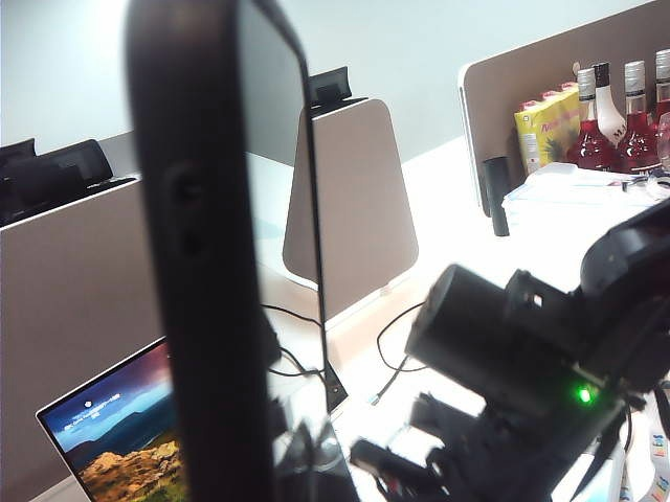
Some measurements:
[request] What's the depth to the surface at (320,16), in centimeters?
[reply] 283.4
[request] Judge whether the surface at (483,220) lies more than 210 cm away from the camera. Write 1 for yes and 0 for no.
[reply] 0
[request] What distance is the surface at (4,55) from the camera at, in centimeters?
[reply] 257.9
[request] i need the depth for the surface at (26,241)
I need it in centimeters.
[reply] 54.0
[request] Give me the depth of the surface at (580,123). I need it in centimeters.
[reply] 95.8
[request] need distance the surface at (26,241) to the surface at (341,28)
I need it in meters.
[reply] 2.769
